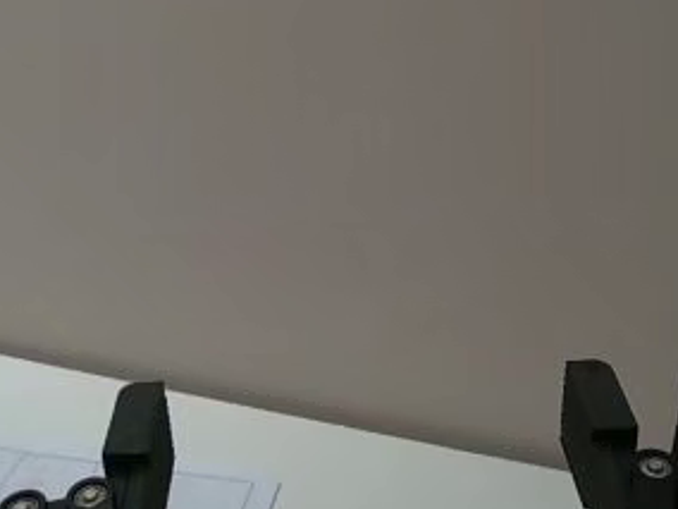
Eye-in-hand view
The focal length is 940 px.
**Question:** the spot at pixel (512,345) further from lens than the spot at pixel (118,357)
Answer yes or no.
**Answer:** No

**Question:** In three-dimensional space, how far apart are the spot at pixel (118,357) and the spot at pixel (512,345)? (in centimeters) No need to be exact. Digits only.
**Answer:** 22

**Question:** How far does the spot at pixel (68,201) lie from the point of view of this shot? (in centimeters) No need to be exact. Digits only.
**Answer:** 49

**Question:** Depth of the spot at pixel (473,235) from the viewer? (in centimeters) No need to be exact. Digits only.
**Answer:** 42

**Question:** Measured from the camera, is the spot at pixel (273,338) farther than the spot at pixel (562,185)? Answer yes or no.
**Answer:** Yes

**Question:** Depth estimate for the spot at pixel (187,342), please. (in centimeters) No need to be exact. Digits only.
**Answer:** 51

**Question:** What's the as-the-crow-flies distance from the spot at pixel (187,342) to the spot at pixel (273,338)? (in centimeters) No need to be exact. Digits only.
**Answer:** 5

